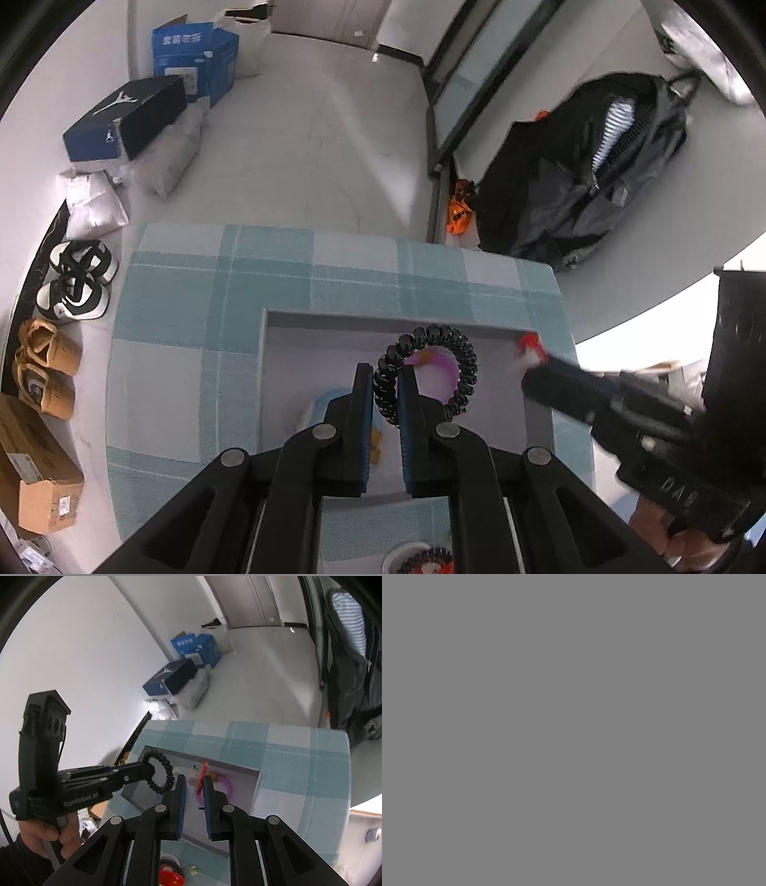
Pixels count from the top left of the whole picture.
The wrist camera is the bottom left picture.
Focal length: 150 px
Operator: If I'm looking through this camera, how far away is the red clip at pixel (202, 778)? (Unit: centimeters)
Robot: ~11.9 centimeters
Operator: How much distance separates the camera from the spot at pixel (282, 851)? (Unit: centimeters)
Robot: ~4.1 centimeters
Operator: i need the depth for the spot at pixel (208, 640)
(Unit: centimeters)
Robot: ~104.7 centimeters
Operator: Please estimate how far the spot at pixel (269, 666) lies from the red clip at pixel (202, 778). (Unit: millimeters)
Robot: ~1170 millimeters
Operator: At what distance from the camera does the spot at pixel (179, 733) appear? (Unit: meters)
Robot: ~0.300 meters
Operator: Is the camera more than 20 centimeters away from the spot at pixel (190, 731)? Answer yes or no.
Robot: yes
